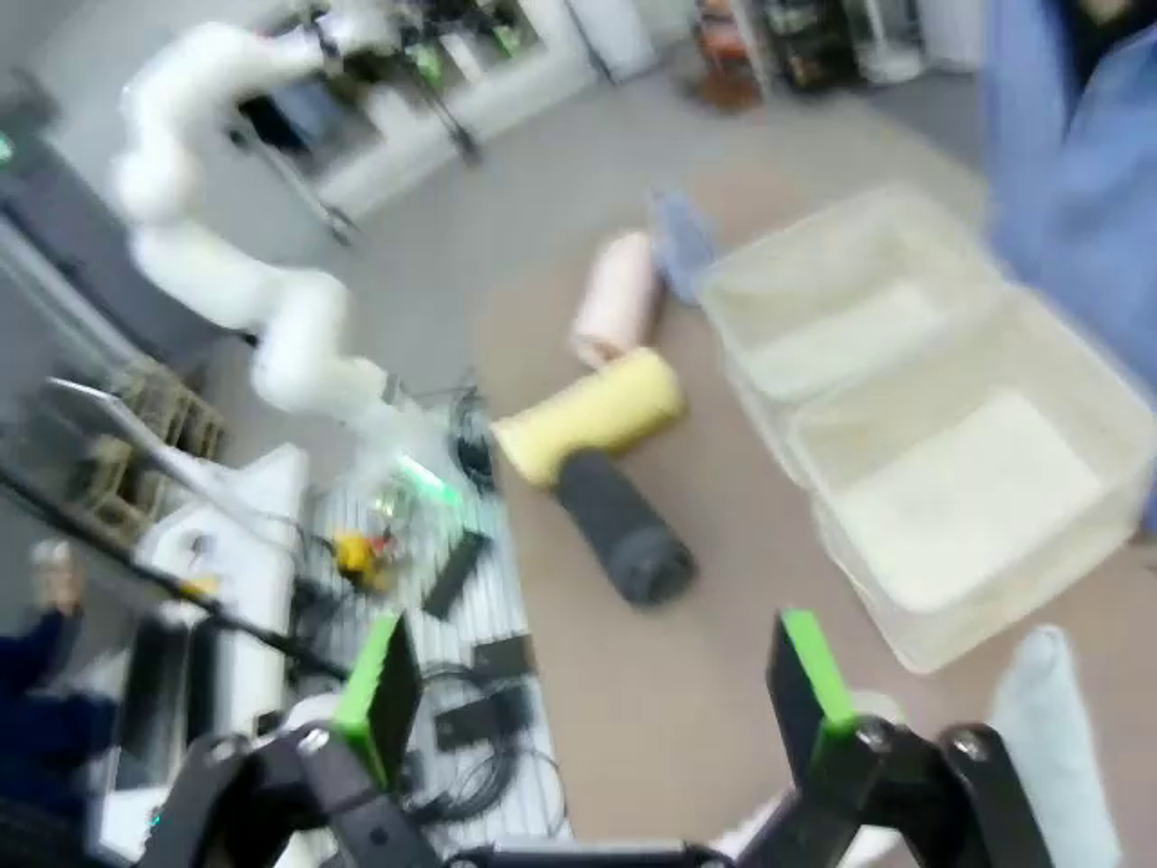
### If only the left half of the picture were kept, would the part of the blue shirt seen at x=1071, y=149 be cropped out?
[A] yes
[B] no
[A]

### To set a sponge in the same half of the image as the part of the blue shirt seen at x=1071, y=149, should the robot put it in the right or left half?
[A] right
[B] left
[A]

